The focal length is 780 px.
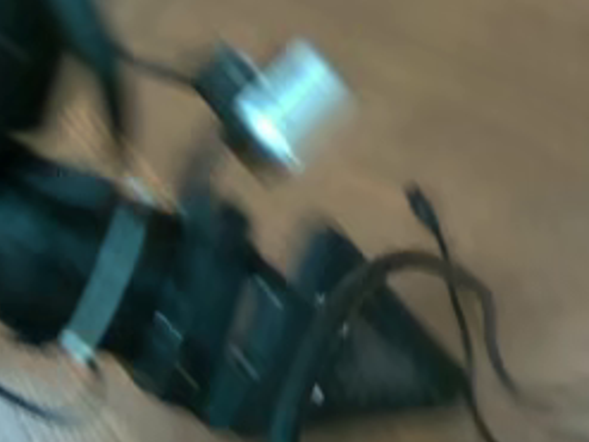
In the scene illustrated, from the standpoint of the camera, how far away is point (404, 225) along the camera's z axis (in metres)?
0.588

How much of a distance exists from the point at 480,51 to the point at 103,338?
1.552 ft

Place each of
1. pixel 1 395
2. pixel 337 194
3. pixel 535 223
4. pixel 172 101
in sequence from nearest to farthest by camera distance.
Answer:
pixel 535 223
pixel 337 194
pixel 1 395
pixel 172 101

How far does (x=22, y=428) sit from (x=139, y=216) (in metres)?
0.505

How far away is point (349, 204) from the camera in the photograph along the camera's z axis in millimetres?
623

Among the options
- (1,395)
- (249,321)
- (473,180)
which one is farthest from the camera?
(1,395)

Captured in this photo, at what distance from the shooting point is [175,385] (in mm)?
233

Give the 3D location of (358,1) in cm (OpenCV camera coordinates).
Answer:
(6.1, -20.9, 73.9)

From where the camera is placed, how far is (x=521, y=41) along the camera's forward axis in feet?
2.028

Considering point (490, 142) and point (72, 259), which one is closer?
point (72, 259)

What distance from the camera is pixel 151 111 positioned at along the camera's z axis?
2.680 ft

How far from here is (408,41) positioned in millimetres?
680

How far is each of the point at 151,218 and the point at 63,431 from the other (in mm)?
467

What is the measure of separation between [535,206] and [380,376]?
1.106ft

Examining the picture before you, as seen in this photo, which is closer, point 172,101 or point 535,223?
point 535,223

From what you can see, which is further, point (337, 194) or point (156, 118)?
point (156, 118)

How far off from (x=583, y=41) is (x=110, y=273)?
467mm

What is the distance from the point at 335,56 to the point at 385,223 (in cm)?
19.8

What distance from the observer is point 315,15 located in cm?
75.7

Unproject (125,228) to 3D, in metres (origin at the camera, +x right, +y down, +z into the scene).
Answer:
(-0.055, 0.002, 0.249)

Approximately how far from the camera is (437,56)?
65.4 centimetres

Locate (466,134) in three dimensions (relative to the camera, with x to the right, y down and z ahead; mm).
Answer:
(132, -66, 600)

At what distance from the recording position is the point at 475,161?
1.920 feet
